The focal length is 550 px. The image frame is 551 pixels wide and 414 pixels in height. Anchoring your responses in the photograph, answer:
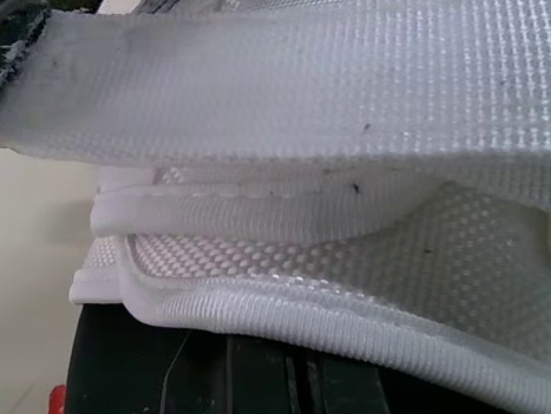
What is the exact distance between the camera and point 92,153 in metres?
0.073

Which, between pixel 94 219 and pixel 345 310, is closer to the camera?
pixel 345 310

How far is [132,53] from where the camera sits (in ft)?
0.253

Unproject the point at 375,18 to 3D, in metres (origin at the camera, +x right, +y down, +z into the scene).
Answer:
(0.013, -0.024, 0.072)

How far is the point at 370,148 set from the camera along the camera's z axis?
65 mm

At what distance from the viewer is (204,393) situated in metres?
0.061

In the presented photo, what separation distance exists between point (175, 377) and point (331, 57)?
0.146 feet

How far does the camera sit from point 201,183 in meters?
0.075

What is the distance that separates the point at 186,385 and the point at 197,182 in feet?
0.090

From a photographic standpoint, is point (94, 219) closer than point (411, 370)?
No

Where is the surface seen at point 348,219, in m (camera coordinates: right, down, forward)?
(0.009, 0.002, 0.071)

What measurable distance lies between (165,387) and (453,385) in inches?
1.35

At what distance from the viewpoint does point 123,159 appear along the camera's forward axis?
7.3 cm

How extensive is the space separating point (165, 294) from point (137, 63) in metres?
0.033

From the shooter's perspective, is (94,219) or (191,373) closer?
(191,373)

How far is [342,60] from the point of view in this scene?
7.1cm

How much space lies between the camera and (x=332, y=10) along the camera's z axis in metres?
0.076

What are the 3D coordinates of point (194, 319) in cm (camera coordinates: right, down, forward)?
(-1.0, 1.4, 6.7)

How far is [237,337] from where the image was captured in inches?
2.58

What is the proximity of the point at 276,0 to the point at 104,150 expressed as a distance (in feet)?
0.131

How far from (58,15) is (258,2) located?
0.033 meters
